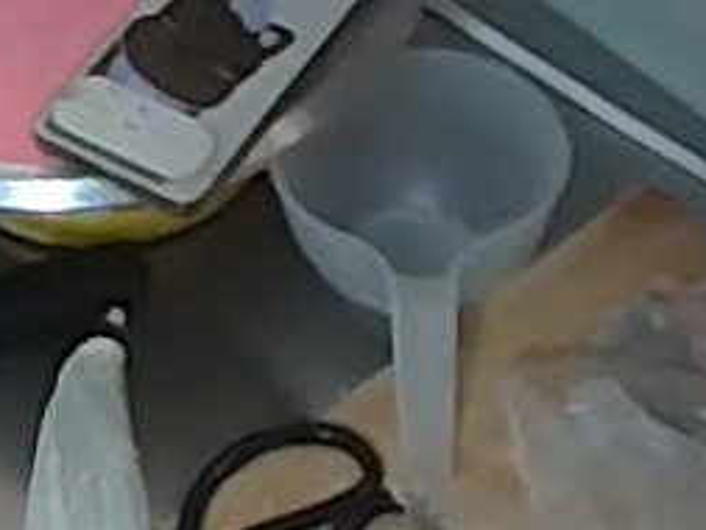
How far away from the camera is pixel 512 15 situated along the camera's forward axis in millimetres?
892

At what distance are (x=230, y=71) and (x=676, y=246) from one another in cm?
22.6

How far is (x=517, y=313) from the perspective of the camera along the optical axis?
30.19 inches

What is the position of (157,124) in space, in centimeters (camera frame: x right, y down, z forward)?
(-7.3, -5.3, 64.7)

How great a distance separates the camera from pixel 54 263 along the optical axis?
2.504 ft

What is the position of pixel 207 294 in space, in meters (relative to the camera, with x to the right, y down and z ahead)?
(-0.066, 0.013, 0.780)

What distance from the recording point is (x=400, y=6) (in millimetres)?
710

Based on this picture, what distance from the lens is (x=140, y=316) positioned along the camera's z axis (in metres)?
0.774

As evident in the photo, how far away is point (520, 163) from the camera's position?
763 millimetres

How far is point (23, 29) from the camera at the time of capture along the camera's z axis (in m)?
0.725

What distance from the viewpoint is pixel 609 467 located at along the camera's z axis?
1.950ft

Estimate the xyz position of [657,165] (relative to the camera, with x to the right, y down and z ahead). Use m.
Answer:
(0.140, -0.046, 0.821)

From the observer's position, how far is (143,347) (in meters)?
0.776
